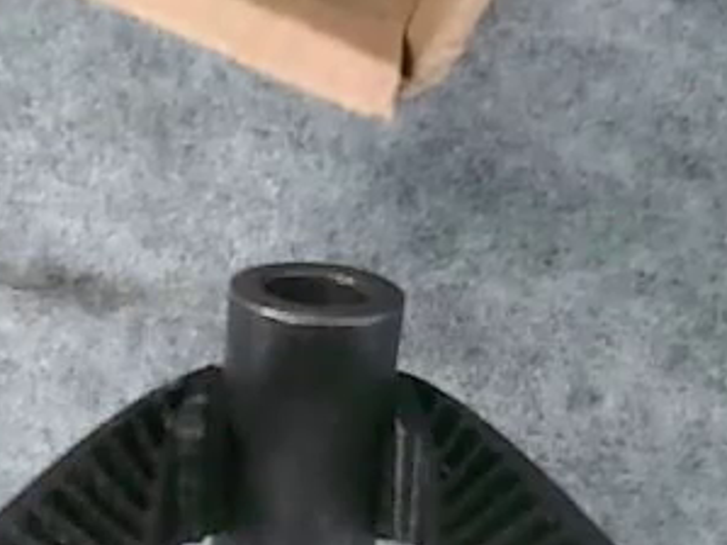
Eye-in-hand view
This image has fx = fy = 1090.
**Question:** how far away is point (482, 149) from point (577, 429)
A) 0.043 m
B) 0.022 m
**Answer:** A)

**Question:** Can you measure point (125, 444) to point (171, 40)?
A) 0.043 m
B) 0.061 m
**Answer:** B)

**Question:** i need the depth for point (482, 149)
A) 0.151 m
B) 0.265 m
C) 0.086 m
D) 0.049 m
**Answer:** A)

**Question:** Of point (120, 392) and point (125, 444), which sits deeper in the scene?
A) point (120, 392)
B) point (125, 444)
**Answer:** A)

